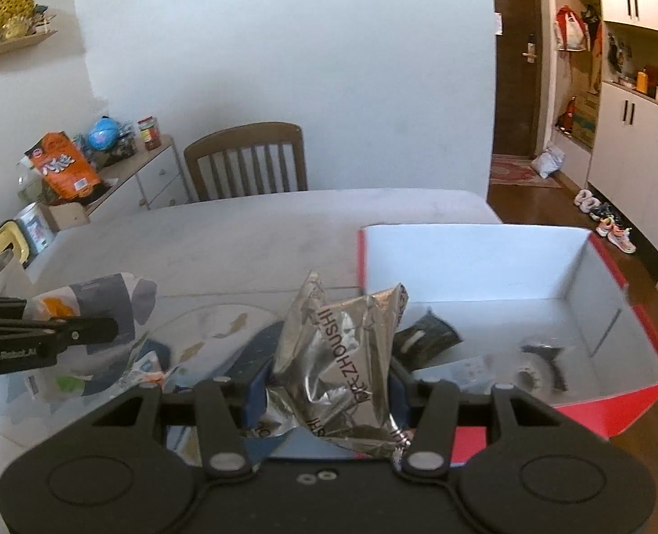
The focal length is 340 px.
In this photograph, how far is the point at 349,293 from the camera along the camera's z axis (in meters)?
0.433

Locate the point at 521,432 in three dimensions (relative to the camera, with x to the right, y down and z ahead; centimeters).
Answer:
(4.3, 3.6, 5.9)

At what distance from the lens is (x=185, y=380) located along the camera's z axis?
12.26 inches

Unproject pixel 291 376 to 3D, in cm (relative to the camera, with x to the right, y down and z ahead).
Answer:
(-1.4, 4.0, 11.9)

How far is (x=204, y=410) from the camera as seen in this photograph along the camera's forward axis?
0.075 meters

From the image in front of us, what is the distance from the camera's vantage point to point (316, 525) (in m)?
0.040

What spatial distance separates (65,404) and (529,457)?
1.375ft

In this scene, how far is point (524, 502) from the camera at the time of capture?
3.8cm

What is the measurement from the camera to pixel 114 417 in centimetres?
6.9

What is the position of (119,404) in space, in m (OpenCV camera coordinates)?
(-0.058, 0.036, 0.073)

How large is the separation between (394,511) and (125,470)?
0.161ft

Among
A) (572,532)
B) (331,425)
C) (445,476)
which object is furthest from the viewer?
(331,425)

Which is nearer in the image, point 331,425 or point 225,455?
point 225,455

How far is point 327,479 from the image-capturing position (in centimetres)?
5.2

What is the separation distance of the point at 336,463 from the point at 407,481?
0.014 metres

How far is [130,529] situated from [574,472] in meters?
0.078

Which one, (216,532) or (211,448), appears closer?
(216,532)

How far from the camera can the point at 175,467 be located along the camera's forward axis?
0.163ft

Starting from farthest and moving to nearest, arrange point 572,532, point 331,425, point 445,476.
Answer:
point 331,425 > point 445,476 > point 572,532

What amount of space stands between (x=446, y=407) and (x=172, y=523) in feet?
0.226

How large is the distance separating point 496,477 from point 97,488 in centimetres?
7.2

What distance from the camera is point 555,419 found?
2.51 inches
